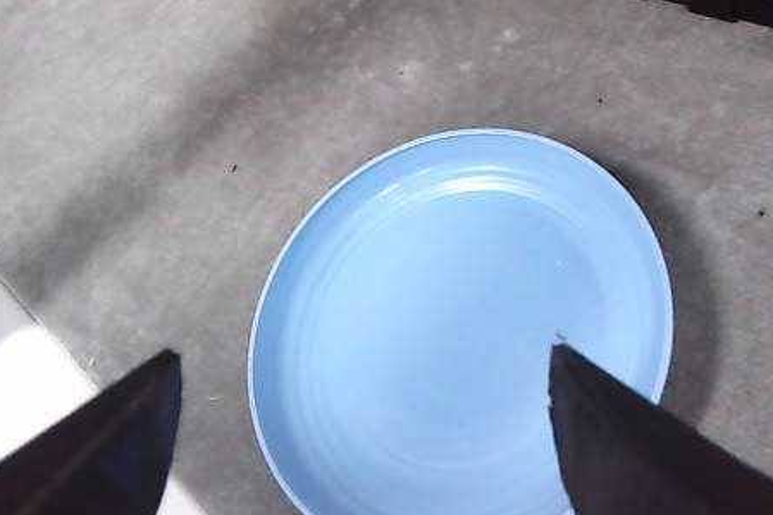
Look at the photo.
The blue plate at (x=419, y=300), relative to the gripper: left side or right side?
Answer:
It's right for the blue plate at (x=419, y=300).
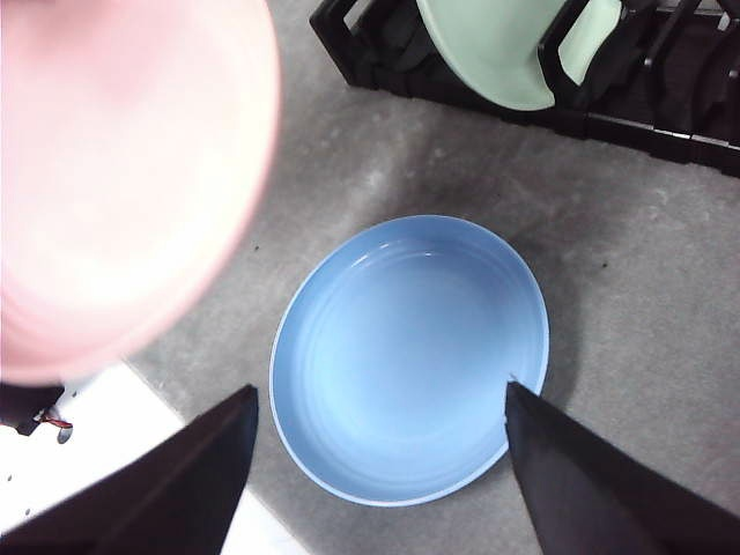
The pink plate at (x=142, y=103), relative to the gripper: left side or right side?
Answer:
It's left for the pink plate at (x=142, y=103).
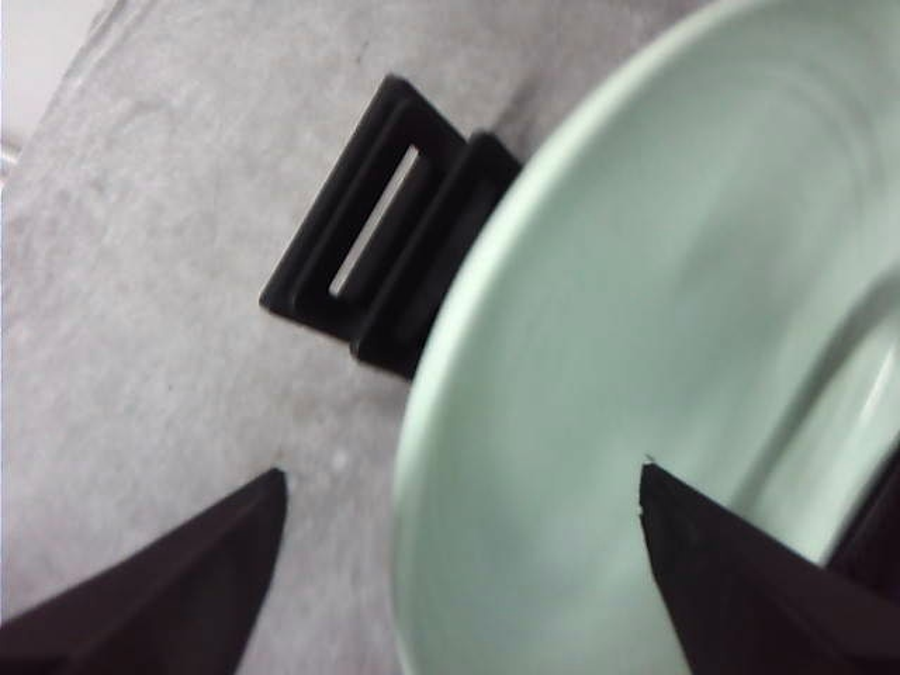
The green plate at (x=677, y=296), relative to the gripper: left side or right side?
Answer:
It's right for the green plate at (x=677, y=296).
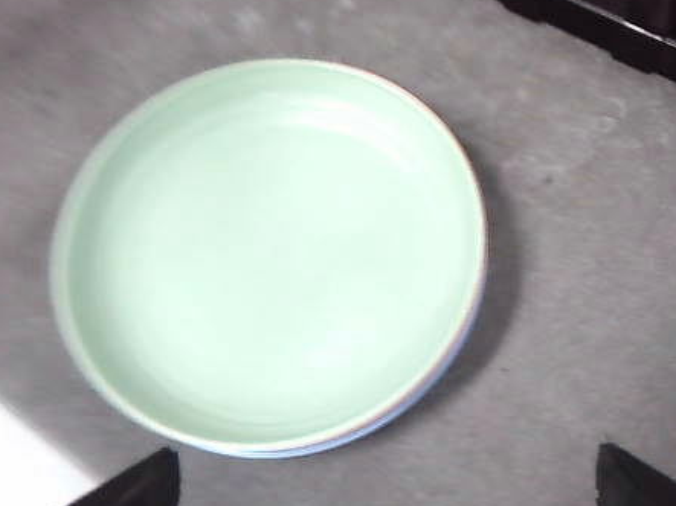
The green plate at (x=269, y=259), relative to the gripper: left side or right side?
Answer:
It's left for the green plate at (x=269, y=259).
